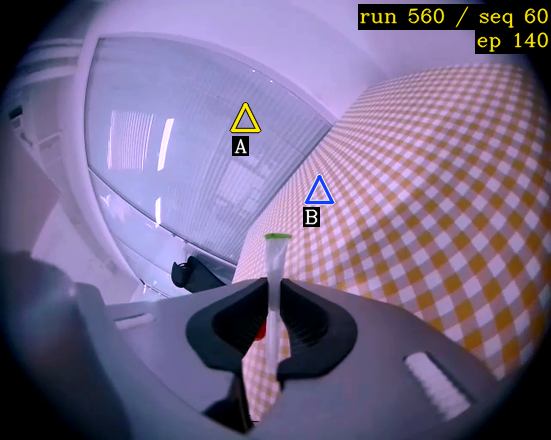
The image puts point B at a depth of 24.6 cm.
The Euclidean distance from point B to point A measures 39.6 cm.
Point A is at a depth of 39.8 cm.
